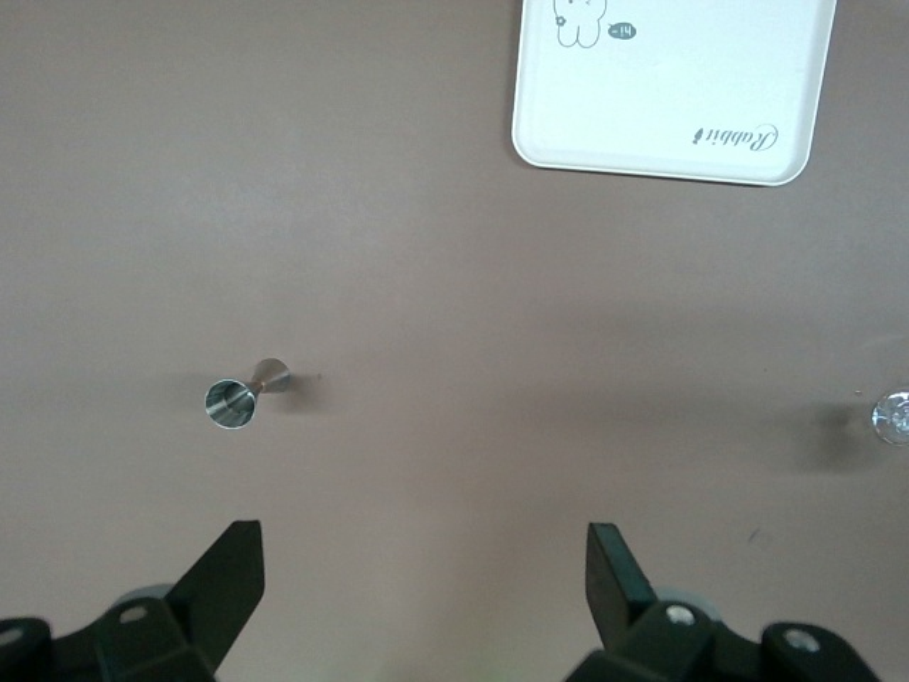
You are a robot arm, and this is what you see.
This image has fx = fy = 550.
Q: lateral offset of the jigger seen at column 237, row 399 from the end effector's fingertips. Left: 20.1 centimetres.
Work out how far the jigger seen at column 237, row 399 is from the camera's viewpoint. 52.3 centimetres.
